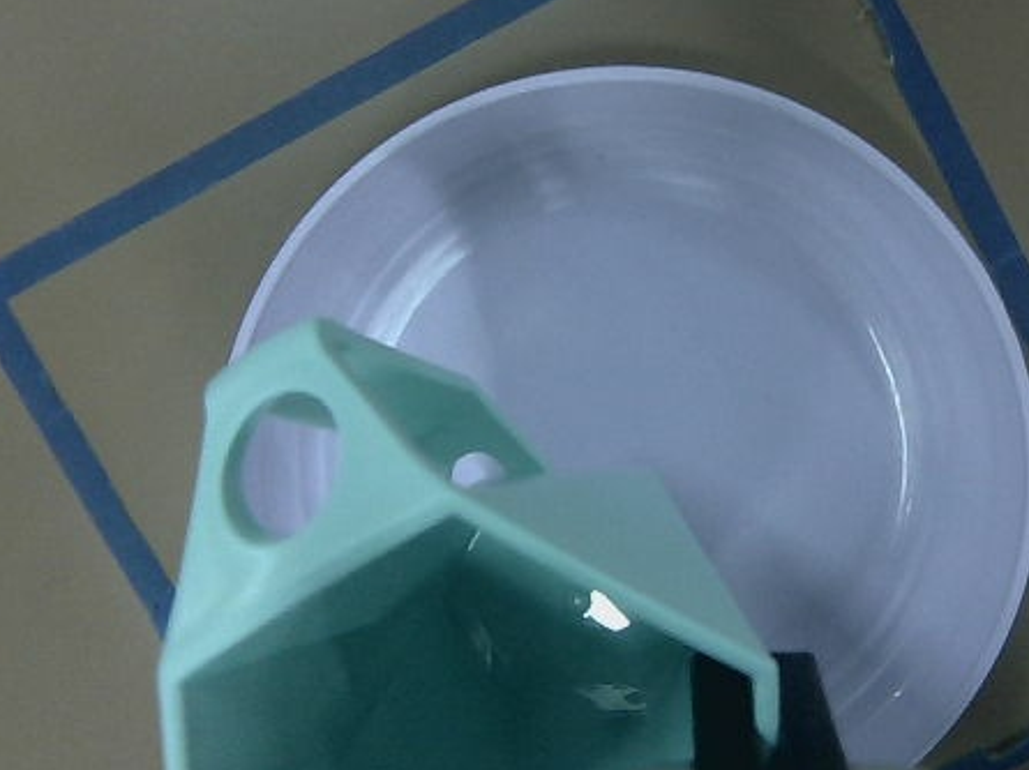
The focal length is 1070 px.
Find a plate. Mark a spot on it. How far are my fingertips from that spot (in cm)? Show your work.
Where the fingertips would meet: pixel (753, 719), depth ≈ 16.0 cm
Plate: pixel (688, 280), depth ≈ 27.6 cm
Forward = object depth - fingertip depth = 27.6 - 16.0 = 11.6 cm
Right of the fingertips ≈ -0.8 cm
Down from the fingertips ≈ -7.2 cm
Straight-line distance = sqrt(forward^2 + right^2 + down^2) = sqrt(11.6^2 + (-0.8)^2 + (-7.2)^2) = 13.7 cm
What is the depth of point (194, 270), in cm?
28.0
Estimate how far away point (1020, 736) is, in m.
0.295
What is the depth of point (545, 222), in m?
0.274
